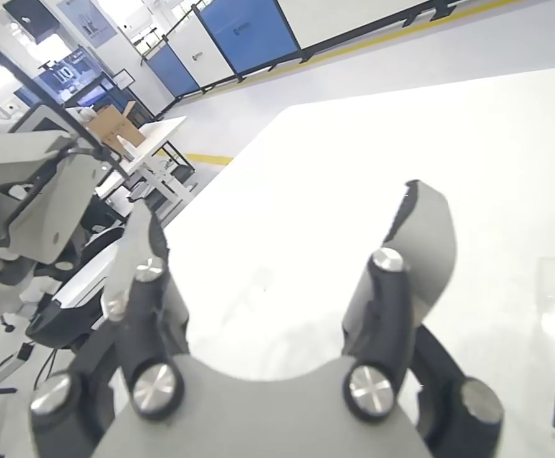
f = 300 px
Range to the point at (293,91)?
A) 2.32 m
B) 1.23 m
A)
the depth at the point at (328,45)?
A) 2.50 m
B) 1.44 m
A)
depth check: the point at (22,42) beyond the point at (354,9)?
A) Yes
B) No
A)
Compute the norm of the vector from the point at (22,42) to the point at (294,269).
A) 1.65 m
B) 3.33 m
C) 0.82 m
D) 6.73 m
D)
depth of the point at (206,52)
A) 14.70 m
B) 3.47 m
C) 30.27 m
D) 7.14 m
B)
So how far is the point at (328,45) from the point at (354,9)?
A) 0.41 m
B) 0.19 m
A)
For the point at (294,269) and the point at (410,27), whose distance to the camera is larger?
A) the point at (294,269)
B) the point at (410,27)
B)
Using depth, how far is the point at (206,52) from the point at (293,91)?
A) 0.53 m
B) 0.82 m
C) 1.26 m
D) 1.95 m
D)
